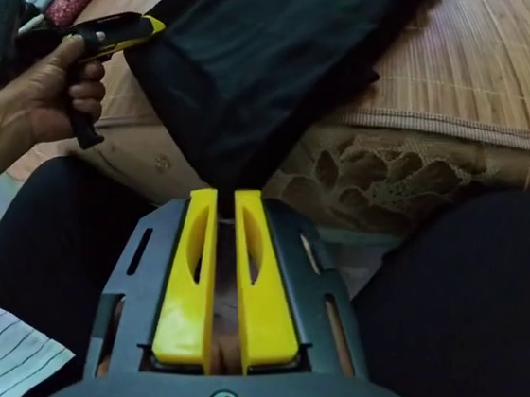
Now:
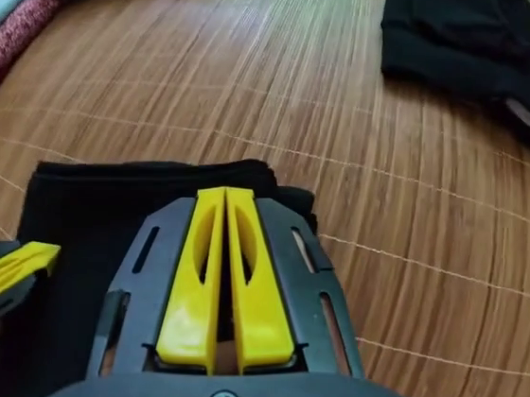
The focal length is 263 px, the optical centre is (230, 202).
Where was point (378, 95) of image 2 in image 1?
out of view
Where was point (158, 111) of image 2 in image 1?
out of view
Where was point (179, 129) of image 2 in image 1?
out of view
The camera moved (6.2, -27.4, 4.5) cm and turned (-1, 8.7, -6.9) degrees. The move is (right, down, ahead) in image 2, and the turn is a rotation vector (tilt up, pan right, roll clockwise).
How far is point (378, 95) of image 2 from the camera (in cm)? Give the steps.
Same point in image 1: out of view, so can't triangulate
Estimated depth ≈ 21.1 cm
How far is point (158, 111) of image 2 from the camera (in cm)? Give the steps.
Same point in image 1: out of view, so can't triangulate
Estimated depth ≈ 27.0 cm
